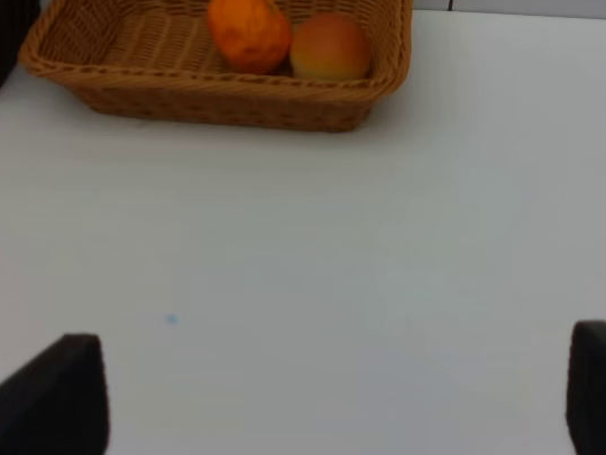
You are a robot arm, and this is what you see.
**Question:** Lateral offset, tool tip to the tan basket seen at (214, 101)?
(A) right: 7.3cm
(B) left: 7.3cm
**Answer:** B

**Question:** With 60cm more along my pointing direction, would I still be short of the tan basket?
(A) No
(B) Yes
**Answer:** A

